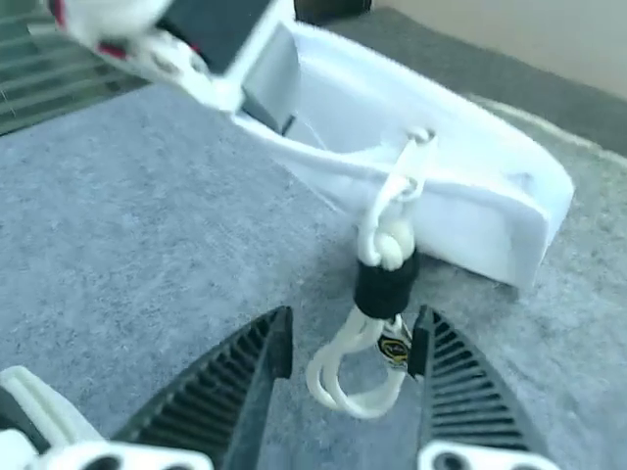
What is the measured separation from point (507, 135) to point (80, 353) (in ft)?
0.875

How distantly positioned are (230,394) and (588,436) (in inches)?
7.59

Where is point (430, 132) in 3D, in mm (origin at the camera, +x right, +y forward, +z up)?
(29, 121, 28)

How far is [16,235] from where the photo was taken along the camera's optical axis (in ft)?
1.151

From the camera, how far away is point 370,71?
0.422ft

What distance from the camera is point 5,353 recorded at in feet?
0.891

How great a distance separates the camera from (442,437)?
0.078 metres

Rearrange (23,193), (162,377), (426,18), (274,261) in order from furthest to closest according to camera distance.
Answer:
(426,18) > (23,193) > (274,261) > (162,377)

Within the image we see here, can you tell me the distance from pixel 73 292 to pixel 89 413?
0.317 ft

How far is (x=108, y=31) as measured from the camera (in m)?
0.106

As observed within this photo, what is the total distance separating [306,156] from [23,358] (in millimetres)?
248

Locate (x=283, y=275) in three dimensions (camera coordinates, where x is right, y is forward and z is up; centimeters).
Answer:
(-2.8, 29.5, -2.7)

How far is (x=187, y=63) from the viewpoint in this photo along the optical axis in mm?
112

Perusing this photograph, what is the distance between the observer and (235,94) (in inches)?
5.13

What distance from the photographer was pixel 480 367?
0.099 meters

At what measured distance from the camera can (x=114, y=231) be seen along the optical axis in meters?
0.341

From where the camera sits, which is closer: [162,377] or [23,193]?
[162,377]

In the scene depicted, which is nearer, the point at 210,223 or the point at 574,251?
the point at 574,251

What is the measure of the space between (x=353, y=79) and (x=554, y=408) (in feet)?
0.620

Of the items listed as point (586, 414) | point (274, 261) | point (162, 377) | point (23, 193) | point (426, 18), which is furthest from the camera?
point (426, 18)

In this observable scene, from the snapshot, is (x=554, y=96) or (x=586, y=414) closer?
(x=586, y=414)

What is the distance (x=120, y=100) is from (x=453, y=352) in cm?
50.7

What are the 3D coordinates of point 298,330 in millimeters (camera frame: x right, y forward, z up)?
(-16, 264, -57)
